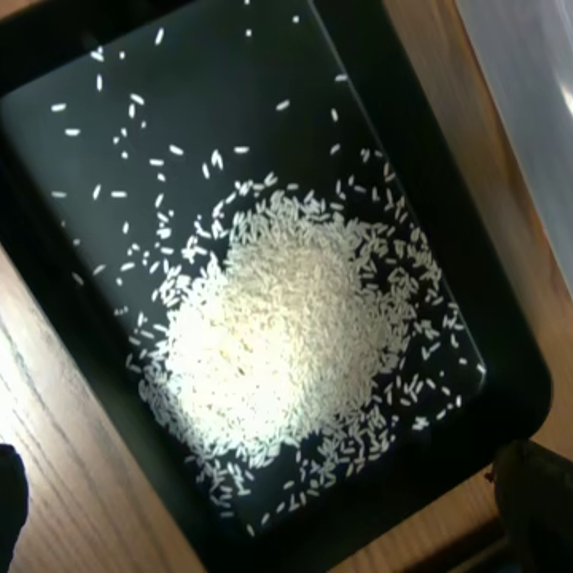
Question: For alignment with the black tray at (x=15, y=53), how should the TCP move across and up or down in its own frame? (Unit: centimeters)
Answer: 9.8 centimeters to the left, 6.6 centimeters up.

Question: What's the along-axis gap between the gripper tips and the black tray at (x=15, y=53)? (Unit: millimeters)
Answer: 158 millimeters.

